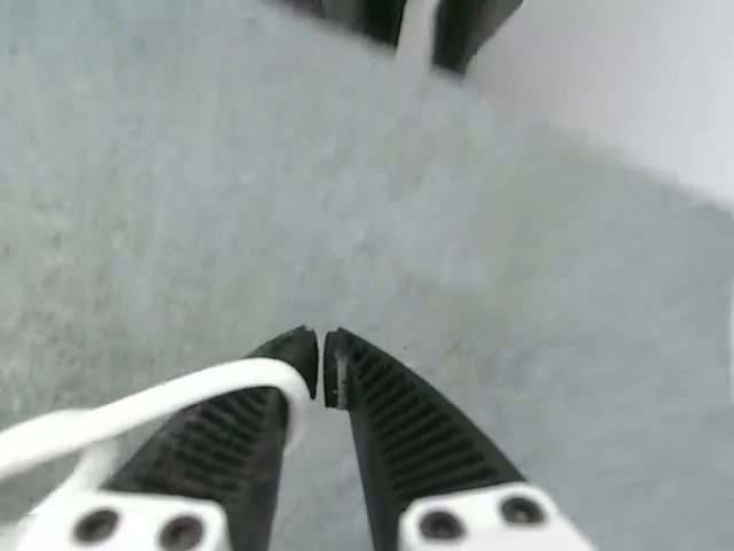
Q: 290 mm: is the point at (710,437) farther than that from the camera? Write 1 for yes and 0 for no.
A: 1
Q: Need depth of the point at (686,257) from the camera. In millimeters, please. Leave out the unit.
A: 438
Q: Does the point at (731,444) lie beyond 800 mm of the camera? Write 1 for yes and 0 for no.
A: 0
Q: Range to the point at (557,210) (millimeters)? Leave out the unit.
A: 406
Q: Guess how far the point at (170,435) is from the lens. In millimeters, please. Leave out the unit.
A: 95
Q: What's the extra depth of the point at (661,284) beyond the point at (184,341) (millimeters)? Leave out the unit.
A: 128
